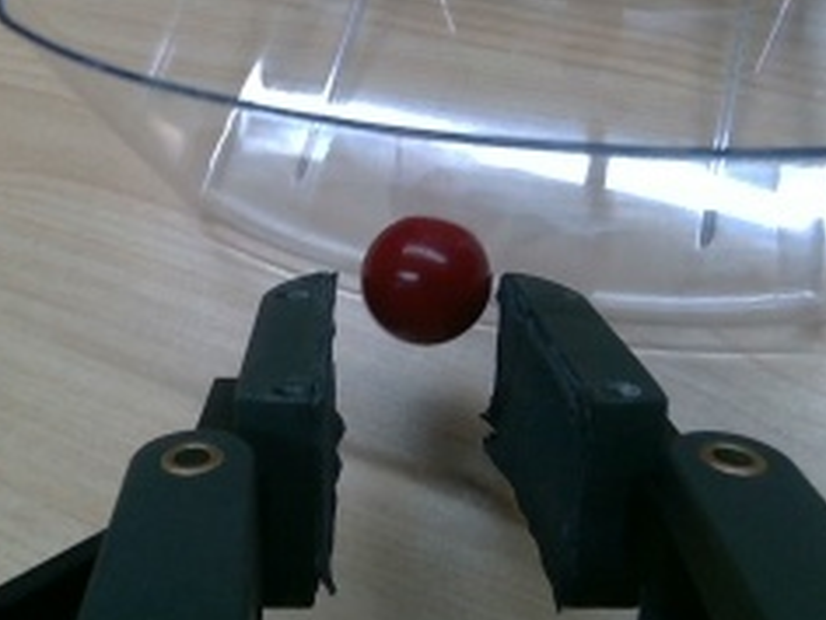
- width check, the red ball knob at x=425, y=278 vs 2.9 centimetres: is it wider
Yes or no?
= No.
